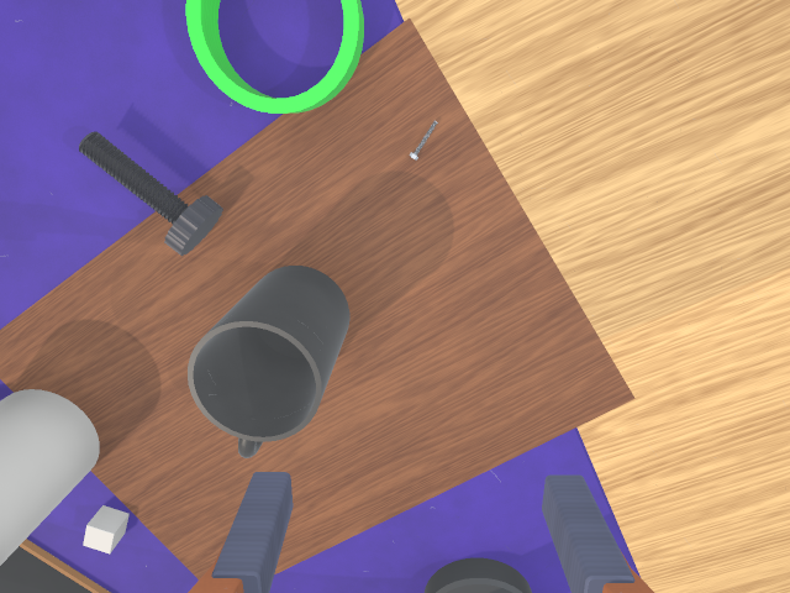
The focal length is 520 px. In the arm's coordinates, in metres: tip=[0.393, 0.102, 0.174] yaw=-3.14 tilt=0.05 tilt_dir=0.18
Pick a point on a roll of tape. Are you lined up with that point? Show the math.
Roll of tape: at (241, 90)
Where the gripper would land: (425, 262)
Gap right in the picture ≈ -0.103 m
Gap up in the picture ≈ 0.101 m
Picture right, in the arm's axes = (cos(yaw), sin(yaw)) = (cos(-3.14), sin(-3.14)) = (-1.000, -0.002)
Picture up, in the arm's axes = (-sin(yaw), cos(yaw)) = (0.002, -1.000)
Move = gap right · picture right + gap up · picture up = -0.103 · (-1.000, -0.002) + 0.101 · (0.002, -1.000) = (0.103, -0.101) m
Goal = tip + move = (0.393, 0.102) + (0.103, -0.101) = (0.496, 0.001) m
Length of the move = √(0.103² + (-0.101)²) = 0.144 m
Lined up (within 0.02 m)? 0.144 ≥ 0.02, so no
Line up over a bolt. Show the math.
Bolt: at (422, 142)
Where the gripper would land: (425, 262)
Gap right in the picture ≈ -0.003 m
Gap up in the picture ≈ 0.074 m
Picture right, in the arm's axes = (cos(yaw), sin(yaw)) = (cos(-3.14), sin(-3.14)) = (-1.000, -0.002)
Picture up, in the arm's axes = (-sin(yaw), cos(yaw)) = (0.002, -1.000)
Move = gap right · picture right + gap up · picture up = -0.003 · (-1.000, -0.002) + 0.074 · (0.002, -1.000) = (0.003, -0.074) m
Goal = tip + move = (0.393, 0.102) + (0.003, -0.074) = (0.396, 0.028) m
Length of the move = √(0.003² + (-0.074)²) = 0.074 m
Lined up already (within 0.02 m)? 0.074 ≥ 0.02, so no
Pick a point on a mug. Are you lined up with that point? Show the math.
Mug: at (264, 365)
Where the gripper would land: (425, 262)
Gap right in the picture ≈ -0.102 m
Gap up in the picture ≈ -0.065 m
Picture right, in the arm's axes = (cos(yaw), sin(yaw)) = (cos(-3.14), sin(-3.14)) = (-1.000, -0.002)
Picture up, in the arm's axes = (-sin(yaw), cos(yaw)) = (0.002, -1.000)
Move = gap right · picture right + gap up · picture up = -0.102 · (-1.000, -0.002) + (-0.065) · (0.002, -1.000) = (0.102, 0.065) m
Goal = tip + move = (0.393, 0.102) + (0.102, 0.065) = (0.495, 0.167) m
Length of the move = √(0.102² + 0.065²) = 0.121 m
Lined up (within 0.02 m)? 0.121 ≥ 0.02, so no
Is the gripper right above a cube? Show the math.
Cube: at (105, 529)
Where the gripper would land: (425, 262)
Gap right in the picture ≈ -0.243 m
Gap up in the picture ≈ -0.218 m
Picture right, in the arm's axes = (cos(yaw), sin(yaw)) = (cos(-3.14), sin(-3.14)) = (-1.000, -0.002)
Picture up, in the arm's axes = (-sin(yaw), cos(yaw)) = (0.002, -1.000)
Move = gap right · picture right + gap up · picture up = -0.243 · (-1.000, -0.002) + (-0.218) · (0.002, -1.000) = (0.243, 0.218) m
Goal = tip + move = (0.393, 0.102) + (0.243, 0.218) = (0.636, 0.320) m
Length of the move = √(0.243² + 0.218²) = 0.326 m
Lined up (within 0.02 m)? 0.326 ≥ 0.02, so no
